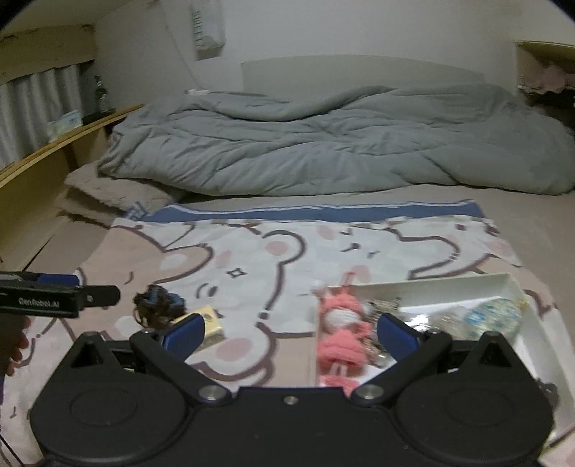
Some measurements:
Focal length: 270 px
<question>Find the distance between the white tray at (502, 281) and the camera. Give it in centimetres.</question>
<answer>about 32.8 centimetres</answer>
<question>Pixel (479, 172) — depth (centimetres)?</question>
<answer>about 63.8 centimetres</answer>
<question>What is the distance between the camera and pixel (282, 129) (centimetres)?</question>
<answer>about 85.2 centimetres</answer>
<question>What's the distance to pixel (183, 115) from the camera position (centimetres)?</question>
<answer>about 83.7 centimetres</answer>
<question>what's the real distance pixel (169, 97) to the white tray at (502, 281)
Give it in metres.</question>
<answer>about 1.197 metres</answer>
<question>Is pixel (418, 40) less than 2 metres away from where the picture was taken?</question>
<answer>yep</answer>
